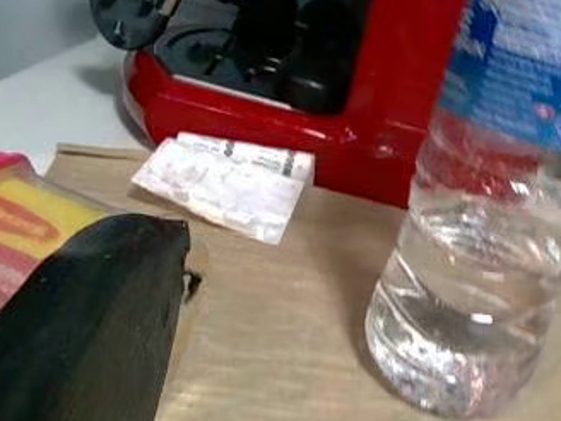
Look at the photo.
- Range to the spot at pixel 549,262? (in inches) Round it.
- About 8 in
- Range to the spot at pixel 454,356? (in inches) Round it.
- About 9 in
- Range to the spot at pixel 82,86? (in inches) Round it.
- About 19 in
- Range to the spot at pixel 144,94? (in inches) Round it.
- About 16 in
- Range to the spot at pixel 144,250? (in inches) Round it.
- About 3 in
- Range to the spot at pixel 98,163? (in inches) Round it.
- About 15 in
